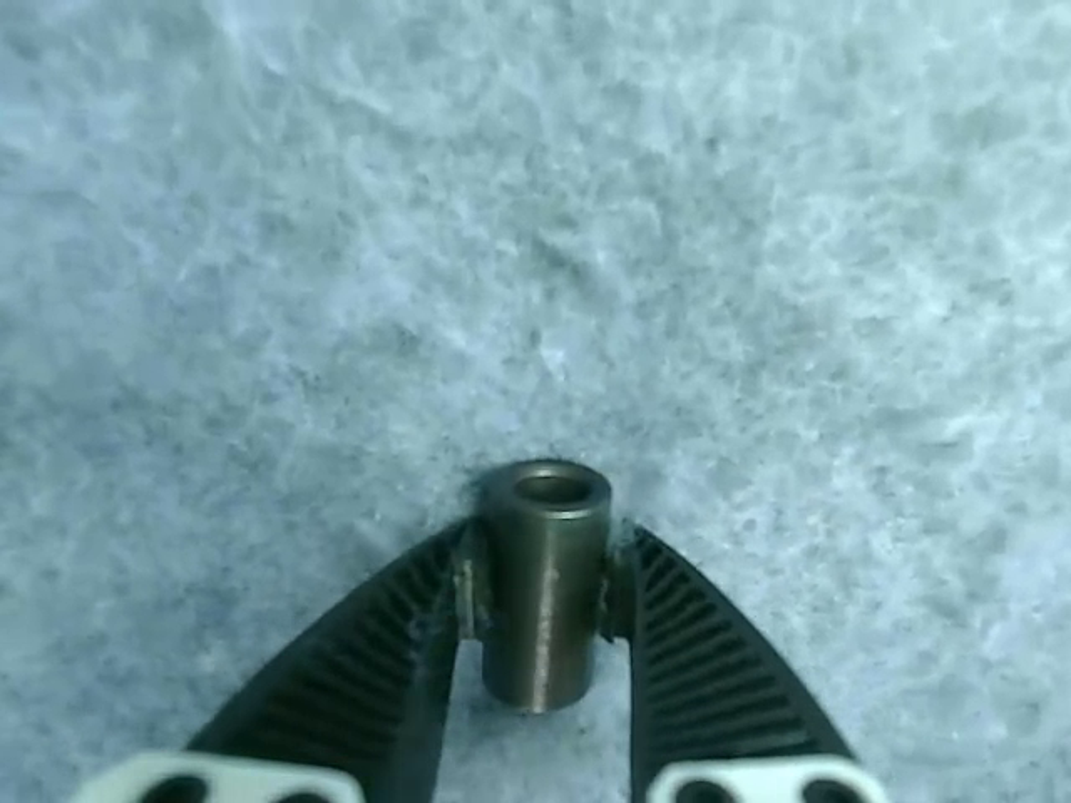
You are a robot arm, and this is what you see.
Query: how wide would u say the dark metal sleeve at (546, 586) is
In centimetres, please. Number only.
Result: 1.7
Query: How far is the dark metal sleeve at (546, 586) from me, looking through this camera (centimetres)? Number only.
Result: 10.8
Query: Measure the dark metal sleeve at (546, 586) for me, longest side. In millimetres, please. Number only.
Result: 38
